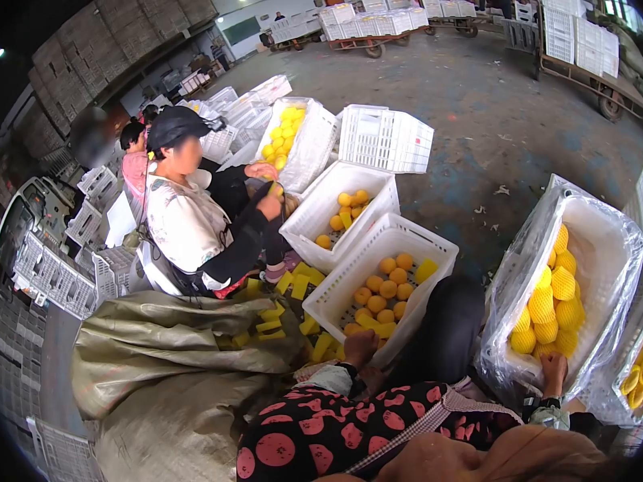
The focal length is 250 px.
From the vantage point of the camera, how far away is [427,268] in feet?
2.781

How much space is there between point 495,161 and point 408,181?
0.515 meters

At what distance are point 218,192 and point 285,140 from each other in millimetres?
794

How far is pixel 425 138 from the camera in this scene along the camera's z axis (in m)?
1.051

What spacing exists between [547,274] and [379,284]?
0.604 metres

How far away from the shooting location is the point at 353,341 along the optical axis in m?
0.627

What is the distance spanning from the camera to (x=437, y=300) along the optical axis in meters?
0.463

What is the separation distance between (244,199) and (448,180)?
1043 mm

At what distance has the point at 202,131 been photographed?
0.646 m

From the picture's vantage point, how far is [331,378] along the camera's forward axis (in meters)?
0.445

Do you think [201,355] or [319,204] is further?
[319,204]

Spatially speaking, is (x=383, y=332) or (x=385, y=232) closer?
(x=383, y=332)

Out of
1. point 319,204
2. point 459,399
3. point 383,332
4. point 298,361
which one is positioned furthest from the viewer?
point 319,204

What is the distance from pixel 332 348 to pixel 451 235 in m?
0.682

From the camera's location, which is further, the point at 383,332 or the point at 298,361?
the point at 298,361

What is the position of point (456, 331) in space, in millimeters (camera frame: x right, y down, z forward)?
(261, 179, 409)

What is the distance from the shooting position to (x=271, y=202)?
2.472 ft

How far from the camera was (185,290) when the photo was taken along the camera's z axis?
87.3 cm

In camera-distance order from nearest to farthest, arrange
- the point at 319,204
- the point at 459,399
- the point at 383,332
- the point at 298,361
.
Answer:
the point at 459,399 → the point at 383,332 → the point at 298,361 → the point at 319,204

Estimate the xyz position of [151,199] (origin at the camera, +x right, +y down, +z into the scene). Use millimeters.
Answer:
(-540, -123, 639)

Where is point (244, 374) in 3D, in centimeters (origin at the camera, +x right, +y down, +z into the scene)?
(-25.7, 44.5, 71.0)

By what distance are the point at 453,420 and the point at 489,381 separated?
331 mm

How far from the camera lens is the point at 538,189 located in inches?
32.64
